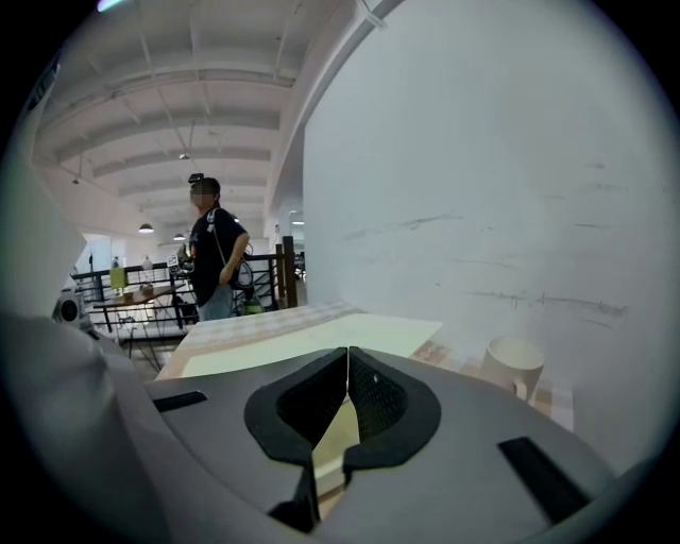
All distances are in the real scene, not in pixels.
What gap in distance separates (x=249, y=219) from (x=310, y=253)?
4.914m

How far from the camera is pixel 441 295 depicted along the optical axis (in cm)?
31.9

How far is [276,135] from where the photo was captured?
2.686m

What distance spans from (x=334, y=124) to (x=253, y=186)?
16.351 ft

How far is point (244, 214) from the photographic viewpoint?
181.34 inches

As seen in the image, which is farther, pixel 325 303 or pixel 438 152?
pixel 325 303

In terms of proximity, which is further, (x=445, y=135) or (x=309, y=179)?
(x=309, y=179)

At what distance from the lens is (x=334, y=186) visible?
28.09 inches

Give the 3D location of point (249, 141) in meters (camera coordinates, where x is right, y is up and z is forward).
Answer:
(-2.204, 2.932, 2.734)

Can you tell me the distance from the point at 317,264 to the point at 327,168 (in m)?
0.554

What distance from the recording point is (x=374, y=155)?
456 mm

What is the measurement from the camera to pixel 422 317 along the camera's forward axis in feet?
1.195

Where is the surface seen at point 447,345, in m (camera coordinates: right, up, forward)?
(0.226, -0.168, 0.303)

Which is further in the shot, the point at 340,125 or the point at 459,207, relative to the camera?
the point at 340,125

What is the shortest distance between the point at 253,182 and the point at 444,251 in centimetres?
569.7

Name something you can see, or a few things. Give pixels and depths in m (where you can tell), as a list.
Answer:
- mug [513,366]
- wall [478,158]: 0.211 m

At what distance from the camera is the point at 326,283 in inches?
34.41

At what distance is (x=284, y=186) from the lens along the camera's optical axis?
2395 mm
